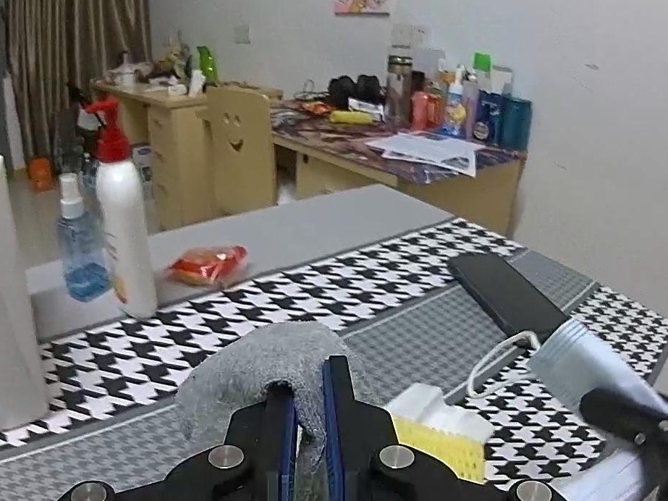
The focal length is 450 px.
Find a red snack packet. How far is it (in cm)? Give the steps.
Location: (202, 264)
Endpoints: (167, 269), (243, 265)
Apparent size = √((243 − 167)² + (269 − 265)²) = 76 px
Real size ≈ 8.1 cm
Distance = focal length × real size ÷ apparent size = 450 × 8.1 ÷ 76 = 48.0 cm
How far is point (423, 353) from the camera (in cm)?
36.7
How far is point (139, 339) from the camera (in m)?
0.37
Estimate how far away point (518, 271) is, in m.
0.47
